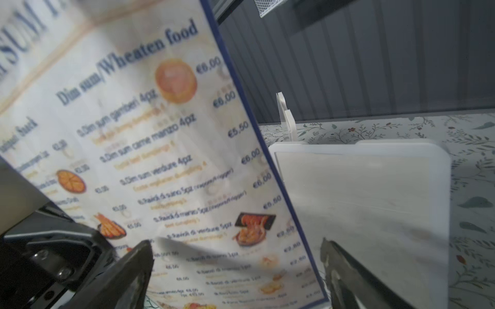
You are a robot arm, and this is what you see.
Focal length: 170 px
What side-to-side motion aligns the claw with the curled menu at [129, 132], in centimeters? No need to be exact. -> left 5
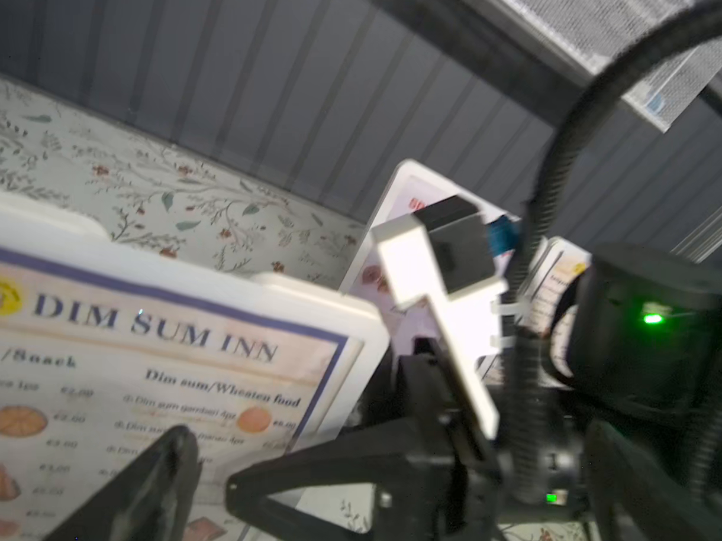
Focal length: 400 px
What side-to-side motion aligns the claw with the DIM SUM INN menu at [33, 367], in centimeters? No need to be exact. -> left 12
